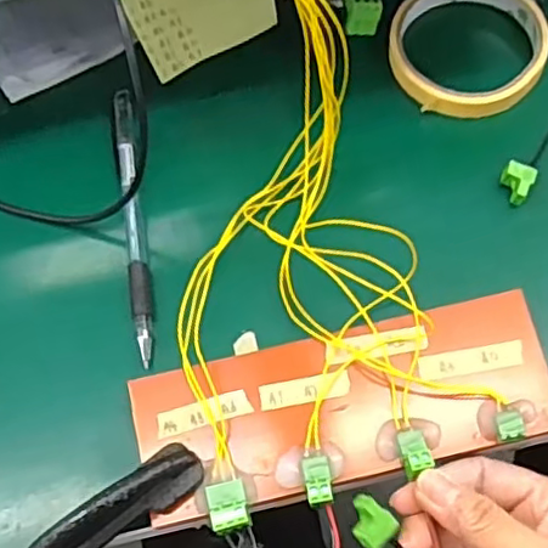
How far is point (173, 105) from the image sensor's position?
431 millimetres

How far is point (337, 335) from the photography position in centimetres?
35.4

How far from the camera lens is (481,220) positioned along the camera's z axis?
1.300 ft

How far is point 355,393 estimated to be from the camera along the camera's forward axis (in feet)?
1.12

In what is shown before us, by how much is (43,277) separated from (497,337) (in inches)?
9.32

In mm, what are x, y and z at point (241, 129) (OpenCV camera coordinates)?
(-18, -83, 460)

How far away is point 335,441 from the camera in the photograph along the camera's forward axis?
33.2cm

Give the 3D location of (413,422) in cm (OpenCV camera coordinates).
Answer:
(6.5, 7.0, 33.3)

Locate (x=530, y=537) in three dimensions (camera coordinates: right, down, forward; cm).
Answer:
(10.5, 10.8, 28.2)

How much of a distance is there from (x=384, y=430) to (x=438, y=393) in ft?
0.11

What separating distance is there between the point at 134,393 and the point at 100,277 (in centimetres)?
7.0

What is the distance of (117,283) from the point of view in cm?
38.9

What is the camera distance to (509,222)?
0.39 m

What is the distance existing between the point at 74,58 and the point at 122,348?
0.574 feet

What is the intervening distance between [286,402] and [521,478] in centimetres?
11.5

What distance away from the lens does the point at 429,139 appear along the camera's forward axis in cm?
42.1

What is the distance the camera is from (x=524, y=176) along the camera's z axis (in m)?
0.39

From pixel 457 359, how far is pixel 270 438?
0.10 metres
